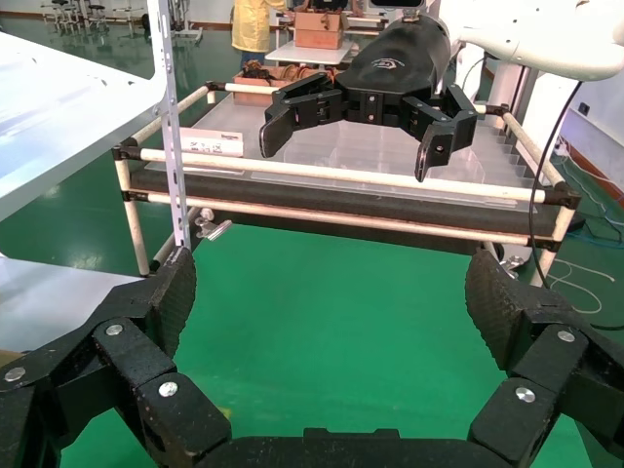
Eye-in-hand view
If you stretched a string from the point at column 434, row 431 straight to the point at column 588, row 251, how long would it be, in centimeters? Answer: Approx. 215.8 cm
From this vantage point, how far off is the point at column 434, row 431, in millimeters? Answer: Approx. 504 mm
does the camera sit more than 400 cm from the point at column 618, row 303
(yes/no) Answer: No
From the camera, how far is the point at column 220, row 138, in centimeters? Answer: Approx. 107.0 cm
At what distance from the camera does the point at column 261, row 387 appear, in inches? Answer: Approx. 21.3 in
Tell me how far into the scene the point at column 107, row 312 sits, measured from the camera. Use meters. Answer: Approx. 0.116 m
